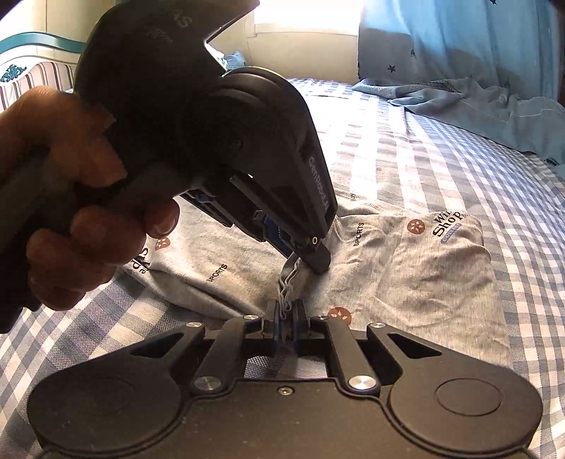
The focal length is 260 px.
Work out which of pixel (435, 275) and pixel (445, 65) is closer to the camera. Reply in plain English. Answer: Comparing how far pixel (435, 275) and pixel (445, 65) are from the camera, the nearer is pixel (435, 275).
In this image, is pixel (344, 291) over 30 centimeters away from the camera? Answer: no
Find out if pixel (474, 248) is farther than 25 centimeters from the camera Answer: no
Please identify which of pixel (473, 172) and pixel (344, 340) is nearest the camera. Reply in plain English. Answer: Comparing pixel (473, 172) with pixel (344, 340), the nearer to the camera is pixel (344, 340).
Tell me the distance from the camera to pixel (241, 336). Reply in plain English. Answer: Along the camera's viewing axis, pixel (241, 336) is 8.2 centimeters out.
